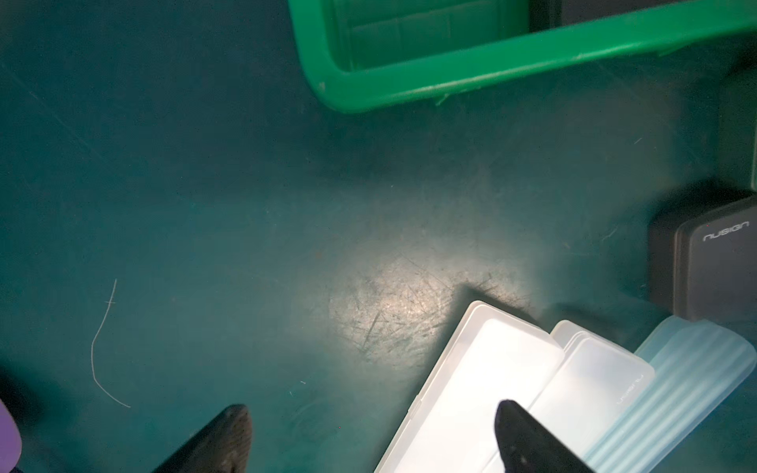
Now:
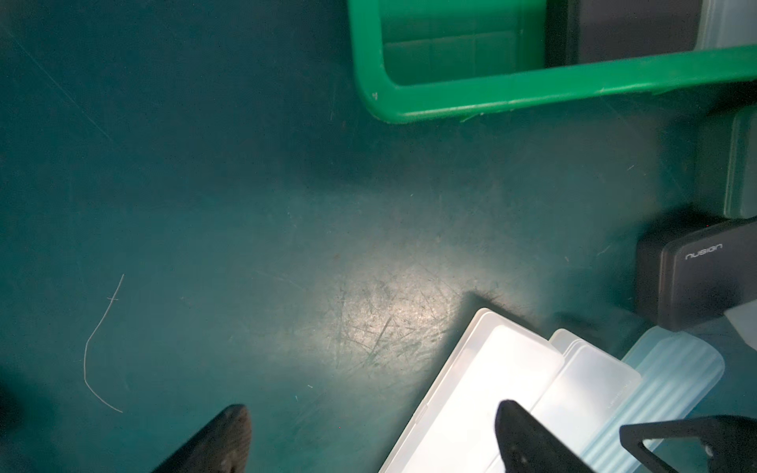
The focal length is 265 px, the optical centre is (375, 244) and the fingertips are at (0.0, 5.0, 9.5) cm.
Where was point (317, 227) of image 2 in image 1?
[298, 224]
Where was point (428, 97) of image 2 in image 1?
[379, 81]
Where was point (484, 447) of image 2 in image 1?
[482, 443]
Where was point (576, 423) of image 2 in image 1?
[581, 421]
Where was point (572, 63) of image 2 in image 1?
[552, 26]
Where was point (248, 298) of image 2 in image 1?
[236, 299]
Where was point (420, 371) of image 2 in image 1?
[413, 367]
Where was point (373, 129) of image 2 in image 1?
[346, 120]
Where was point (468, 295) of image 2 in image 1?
[459, 287]
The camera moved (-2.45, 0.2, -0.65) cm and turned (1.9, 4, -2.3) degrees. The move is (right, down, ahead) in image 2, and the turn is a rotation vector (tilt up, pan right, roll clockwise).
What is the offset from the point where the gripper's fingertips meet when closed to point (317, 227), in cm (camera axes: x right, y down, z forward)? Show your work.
Match in image 1: (298, 224)
Lens distortion: small
Corrected for the turn = (298, 224) rotated by (-1.9, -4, 2.3) degrees = (278, 229)
Disparity in x = 278 - 317 = -39 px
Pixels from centre = 278 - 375 = -97 px
Depth = (focal length · move right - pixels from centre · move ahead) / disparity = (265 · (-2.45) - (-97) · (-0.65)) / (-39) = (-649.25 - 63.05) / (-39) = -712.3 / (-39) = 18.3 cm
Right of the camera = (x - centre x) · depth / focal length = (317 - 375) · 18.3 / 265 = -4.0 cm
Down from the camera = (y - centre y) · depth / focal length = (227 - 244) · 18.3 / 265 = -1.2 cm
From the fingertips = (right, down, depth) - fingertips = (-4.0, -1.2, 18.3) - (0.0, 5.0, 9.5) = (-4.0, -6.2, 8.8) cm
Would closing now pinch that exact spot? no
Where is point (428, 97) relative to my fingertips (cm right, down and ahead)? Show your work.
Match in image 1: (379, 81)
Lens distortion: small
Corrected for the turn = (379, 81) rotated by (-1.9, -4, 2.3) degrees = (367, 93)
Disparity in x = 367 - 428 = -61 px
Pixels from centre = 367 - 375 = -8 px
Depth = (focal length · move right - pixels from centre · move ahead) / disparity = (265 · (-2.45) - (-8) · (-0.65)) / (-61) = (-649.25 - 5.2) / (-61) = -654.45 / (-61) = 10.7 cm
Right of the camera ≈ 2.2 cm
Down from the camera ≈ -5.6 cm
From the fingertips = (right, down, depth) - fingertips = (2.2, -5.6, 10.7) - (0.0, 5.0, 9.5) = (2.2, -10.6, 1.2) cm
Would closing now pinch that exact spot? no
